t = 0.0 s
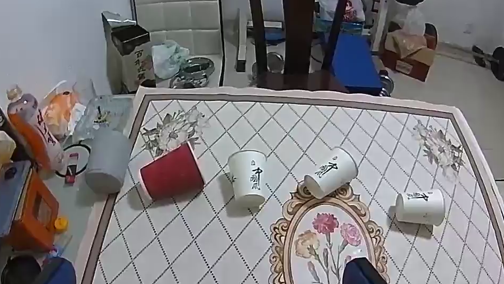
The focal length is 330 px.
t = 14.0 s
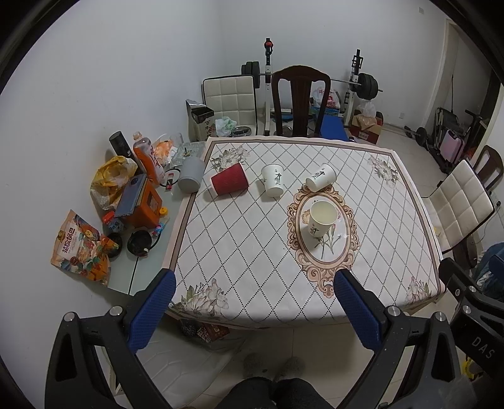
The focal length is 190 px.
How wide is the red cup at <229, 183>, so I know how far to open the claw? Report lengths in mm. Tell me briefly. Around 108 mm across.
